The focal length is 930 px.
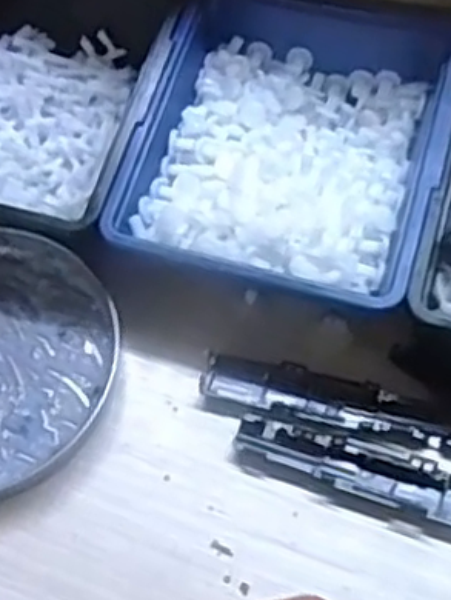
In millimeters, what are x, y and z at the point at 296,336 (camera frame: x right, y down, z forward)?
(34, 17, 453)

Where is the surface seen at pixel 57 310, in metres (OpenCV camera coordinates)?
(-0.086, 0.005, 0.474)

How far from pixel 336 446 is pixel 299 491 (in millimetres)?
26

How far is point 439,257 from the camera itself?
42.3 cm

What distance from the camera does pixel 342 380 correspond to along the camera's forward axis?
1.440 ft

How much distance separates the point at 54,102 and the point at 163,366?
0.169 m

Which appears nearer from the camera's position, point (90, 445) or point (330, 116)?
point (90, 445)

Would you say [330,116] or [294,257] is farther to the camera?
[330,116]

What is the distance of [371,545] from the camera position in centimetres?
41.4

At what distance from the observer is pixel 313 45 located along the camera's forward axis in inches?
19.88

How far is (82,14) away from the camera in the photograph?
0.518 metres

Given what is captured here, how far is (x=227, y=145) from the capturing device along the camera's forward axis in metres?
0.478

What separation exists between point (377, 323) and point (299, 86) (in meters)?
0.135

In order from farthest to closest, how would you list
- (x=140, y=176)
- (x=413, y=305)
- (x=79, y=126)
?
(x=79, y=126), (x=140, y=176), (x=413, y=305)

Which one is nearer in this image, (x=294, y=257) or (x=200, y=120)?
(x=294, y=257)

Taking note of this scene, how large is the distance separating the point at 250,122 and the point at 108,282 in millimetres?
115

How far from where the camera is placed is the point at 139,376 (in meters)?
0.449

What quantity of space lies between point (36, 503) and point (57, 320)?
96 mm

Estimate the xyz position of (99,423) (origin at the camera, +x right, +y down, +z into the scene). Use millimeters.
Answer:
(-59, 58, 437)

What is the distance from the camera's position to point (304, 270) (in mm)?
429

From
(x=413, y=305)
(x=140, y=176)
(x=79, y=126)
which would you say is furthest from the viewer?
(x=79, y=126)

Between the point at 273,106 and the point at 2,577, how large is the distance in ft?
0.878

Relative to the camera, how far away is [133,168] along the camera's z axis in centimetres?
45.1
